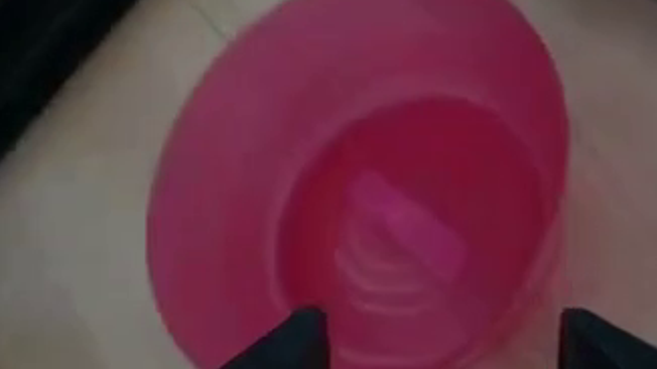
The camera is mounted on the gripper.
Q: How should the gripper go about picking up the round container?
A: Pinch it gently by the rim and keep it level so that nothing inside spills out.
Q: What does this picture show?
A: It shows a blurry close-up of a pink bowl-like container with a small pink object inside, seen from just above a dark gripper.
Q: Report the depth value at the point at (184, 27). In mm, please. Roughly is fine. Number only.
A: 311
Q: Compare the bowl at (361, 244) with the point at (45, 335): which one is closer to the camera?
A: bowl at (361, 244)
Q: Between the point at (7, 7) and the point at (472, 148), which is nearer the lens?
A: point at (472, 148)
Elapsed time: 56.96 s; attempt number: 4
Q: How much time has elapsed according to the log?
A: The elapsed time is 56.96 s.
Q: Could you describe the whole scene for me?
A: A bright pink, round container with a wide rim sits on a pale surface, with a small pink object inside it. Two dark gripper tips show at the bottom edge, and something black fills the upper left corner. The picture is dim and rather blurry.
